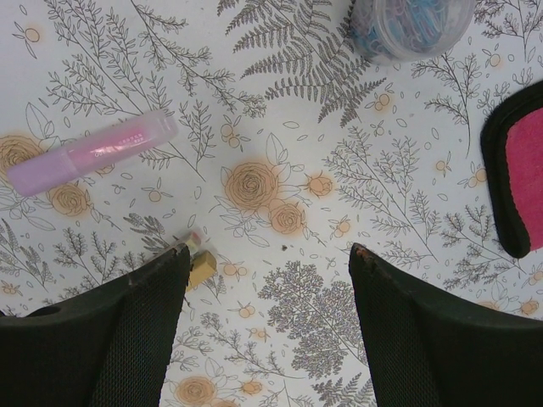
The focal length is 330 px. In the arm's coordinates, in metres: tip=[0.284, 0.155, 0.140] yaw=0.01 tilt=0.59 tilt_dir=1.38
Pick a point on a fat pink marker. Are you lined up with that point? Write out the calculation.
Fat pink marker: pixel (53, 169)
Where the gripper would land: (250, 185)
Error right in the image ≈ -0.138 m
Error up in the image ≈ 0.020 m
Image right, in the arm's axes = (cos(yaw), sin(yaw)) = (cos(0.01), sin(0.01)) = (1.000, 0.010)
Image up, in the arm's axes = (-sin(yaw), cos(yaw)) = (-0.010, 1.000)
Move = error right × image right + error up × image up = -0.138 × (1.000, 0.010) + 0.020 × (-0.010, 1.000) = (-0.138, 0.019) m
Goal = tip + move = (0.284, 0.155) + (-0.138, 0.019) = (0.146, 0.174) m
Distance to move = √((-0.138)² + 0.019²) = 0.139 m
Lined up (within 0.02 m)? 0.139 ≥ 0.02, so no
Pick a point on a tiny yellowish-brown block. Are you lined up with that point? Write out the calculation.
Tiny yellowish-brown block: pixel (204, 269)
Where the gripper would land: (250, 185)
Error right in the image ≈ -0.039 m
Error up in the image ≈ -0.063 m
Image right, in the arm's axes = (cos(yaw), sin(yaw)) = (cos(0.01), sin(0.01)) = (1.000, 0.010)
Image up, in the arm's axes = (-sin(yaw), cos(yaw)) = (-0.010, 1.000)
Move = error right × image right + error up × image up = -0.039 × (1.000, 0.010) + (-0.063) × (-0.010, 1.000) = (-0.038, -0.063) m
Goal = tip + move = (0.284, 0.155) + (-0.038, -0.063) = (0.246, 0.092) m
Distance to move = √((-0.038)² + (-0.063)²) = 0.074 m
Lined up (within 0.02 m)? 0.074 ≥ 0.02, so no
